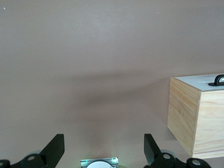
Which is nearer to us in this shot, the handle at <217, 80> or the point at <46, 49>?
The handle at <217, 80>, it seems.

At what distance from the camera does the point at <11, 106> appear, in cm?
I'd say 59.0 cm.

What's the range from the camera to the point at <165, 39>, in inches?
The point at <165, 39> sits about 21.7 in away.

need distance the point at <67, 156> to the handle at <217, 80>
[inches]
Roughly 29.0 in in a straight line.

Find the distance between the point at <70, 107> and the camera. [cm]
61.0 cm from the camera.

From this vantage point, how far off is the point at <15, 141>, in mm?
Somewhere near 642 mm.

